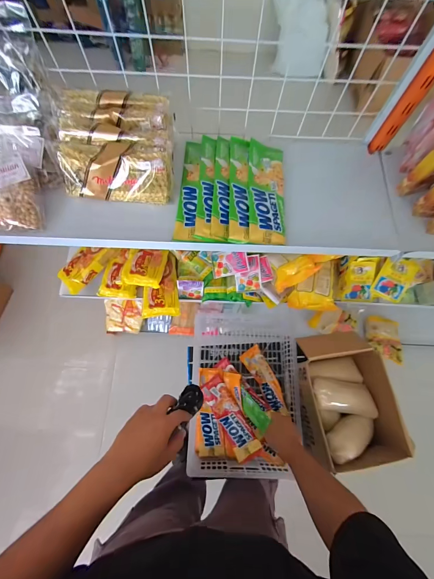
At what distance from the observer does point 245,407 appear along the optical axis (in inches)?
31.20

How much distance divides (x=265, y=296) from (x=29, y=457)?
2.178 meters

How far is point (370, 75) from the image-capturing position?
5.301ft

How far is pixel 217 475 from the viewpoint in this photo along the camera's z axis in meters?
0.693

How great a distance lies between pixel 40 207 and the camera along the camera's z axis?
20.40 inches

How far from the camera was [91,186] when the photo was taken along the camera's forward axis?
510 millimetres

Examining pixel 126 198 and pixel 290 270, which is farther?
pixel 290 270

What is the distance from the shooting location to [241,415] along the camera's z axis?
0.799 meters

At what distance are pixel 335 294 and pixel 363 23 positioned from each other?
207.8 centimetres

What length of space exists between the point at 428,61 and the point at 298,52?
1956mm

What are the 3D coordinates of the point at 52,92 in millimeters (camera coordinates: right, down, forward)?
(-322, -386, 513)

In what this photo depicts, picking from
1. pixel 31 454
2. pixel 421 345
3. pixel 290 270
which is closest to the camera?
pixel 290 270

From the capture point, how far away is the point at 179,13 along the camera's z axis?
5.892ft

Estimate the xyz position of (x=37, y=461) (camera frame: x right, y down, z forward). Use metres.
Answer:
(-1.310, 1.252, 1.907)

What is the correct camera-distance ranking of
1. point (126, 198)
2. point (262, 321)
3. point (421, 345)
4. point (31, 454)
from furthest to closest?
point (31, 454) > point (421, 345) > point (262, 321) > point (126, 198)

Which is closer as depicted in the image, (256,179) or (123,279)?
(256,179)

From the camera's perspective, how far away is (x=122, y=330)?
1.193m

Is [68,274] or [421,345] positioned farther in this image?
[421,345]

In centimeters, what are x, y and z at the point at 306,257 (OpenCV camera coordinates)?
(26.0, -9.4, 75.7)

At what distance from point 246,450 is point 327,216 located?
2.299ft

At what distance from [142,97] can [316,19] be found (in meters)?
1.998

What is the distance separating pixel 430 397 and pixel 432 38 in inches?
77.74

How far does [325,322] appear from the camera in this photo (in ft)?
4.012
